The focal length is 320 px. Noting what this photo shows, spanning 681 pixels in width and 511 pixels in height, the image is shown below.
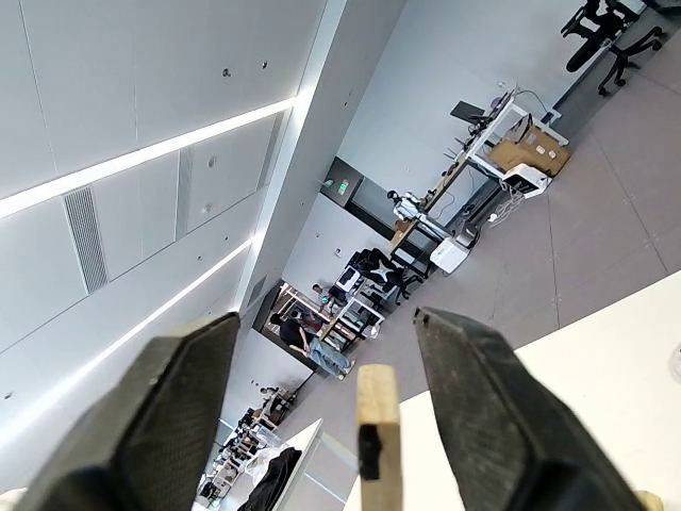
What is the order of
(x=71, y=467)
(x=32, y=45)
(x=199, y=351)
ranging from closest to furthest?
(x=71, y=467) → (x=199, y=351) → (x=32, y=45)

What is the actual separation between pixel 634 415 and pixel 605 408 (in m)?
0.032

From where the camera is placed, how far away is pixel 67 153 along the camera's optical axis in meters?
1.645

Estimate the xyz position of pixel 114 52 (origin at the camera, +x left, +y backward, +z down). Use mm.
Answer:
(1085, -1566, -1118)

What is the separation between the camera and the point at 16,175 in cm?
149.6

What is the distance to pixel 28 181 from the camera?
1.555m

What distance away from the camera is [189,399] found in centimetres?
7.0

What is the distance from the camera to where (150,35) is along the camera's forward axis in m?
1.661

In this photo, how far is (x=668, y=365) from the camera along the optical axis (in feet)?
1.006

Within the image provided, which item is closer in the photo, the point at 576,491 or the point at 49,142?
the point at 576,491

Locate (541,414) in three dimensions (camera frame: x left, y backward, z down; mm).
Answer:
(-36, -56, 23)

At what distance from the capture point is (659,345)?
0.329 meters

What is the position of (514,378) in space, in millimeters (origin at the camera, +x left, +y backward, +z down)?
(-35, -63, 19)

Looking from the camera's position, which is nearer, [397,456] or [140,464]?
[140,464]

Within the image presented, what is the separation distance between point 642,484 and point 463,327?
1.116 feet

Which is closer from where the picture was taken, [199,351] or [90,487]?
[90,487]

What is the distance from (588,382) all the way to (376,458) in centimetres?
42.4

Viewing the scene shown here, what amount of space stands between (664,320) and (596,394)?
0.345 feet

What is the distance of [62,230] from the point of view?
6.128 ft

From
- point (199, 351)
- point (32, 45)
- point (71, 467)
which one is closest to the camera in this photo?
point (71, 467)

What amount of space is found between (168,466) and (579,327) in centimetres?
53.3

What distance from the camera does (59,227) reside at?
1.847m

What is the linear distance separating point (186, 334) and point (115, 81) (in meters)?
2.175
